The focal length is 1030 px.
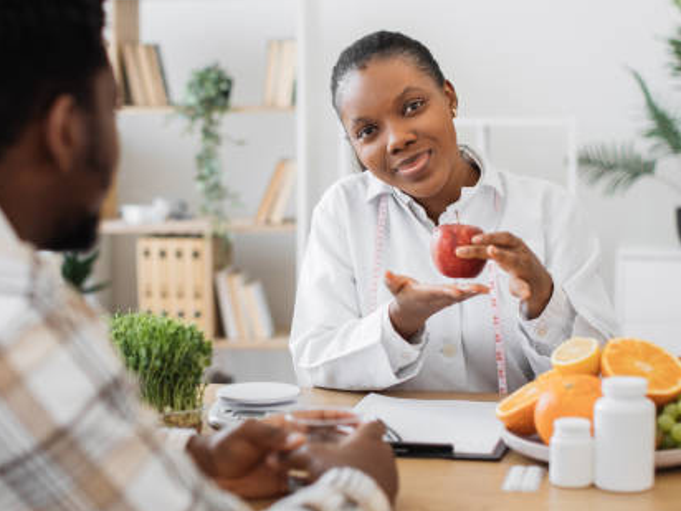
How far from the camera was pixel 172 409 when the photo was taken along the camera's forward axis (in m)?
1.60

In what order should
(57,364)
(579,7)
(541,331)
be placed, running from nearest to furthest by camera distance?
(57,364) < (541,331) < (579,7)

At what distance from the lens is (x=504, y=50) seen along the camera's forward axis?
14.3ft

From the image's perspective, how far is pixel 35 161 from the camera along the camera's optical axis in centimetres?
95

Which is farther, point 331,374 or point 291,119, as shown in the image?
point 291,119

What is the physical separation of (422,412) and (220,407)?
1.10 feet

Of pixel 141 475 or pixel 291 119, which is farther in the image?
pixel 291 119

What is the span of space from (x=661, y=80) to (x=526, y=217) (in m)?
2.46

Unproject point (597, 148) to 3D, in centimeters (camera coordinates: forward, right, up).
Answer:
(430, 107, 45)

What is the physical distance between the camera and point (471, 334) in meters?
2.08

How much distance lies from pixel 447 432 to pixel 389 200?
70 cm

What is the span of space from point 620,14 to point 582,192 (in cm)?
75

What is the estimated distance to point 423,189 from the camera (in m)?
2.07

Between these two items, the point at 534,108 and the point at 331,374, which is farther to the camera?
the point at 534,108

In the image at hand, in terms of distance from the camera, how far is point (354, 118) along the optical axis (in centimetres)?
202

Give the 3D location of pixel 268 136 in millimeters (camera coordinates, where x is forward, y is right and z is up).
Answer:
(4514, -316, 523)

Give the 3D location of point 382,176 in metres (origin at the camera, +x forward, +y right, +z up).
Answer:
(2.07, 0.08, 0.16)

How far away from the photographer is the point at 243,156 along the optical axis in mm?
4527

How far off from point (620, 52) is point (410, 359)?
113 inches

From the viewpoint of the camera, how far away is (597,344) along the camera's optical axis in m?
1.51

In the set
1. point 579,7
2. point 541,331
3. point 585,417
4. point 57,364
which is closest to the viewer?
point 57,364

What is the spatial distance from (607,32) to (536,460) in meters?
3.22

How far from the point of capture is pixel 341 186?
7.27ft
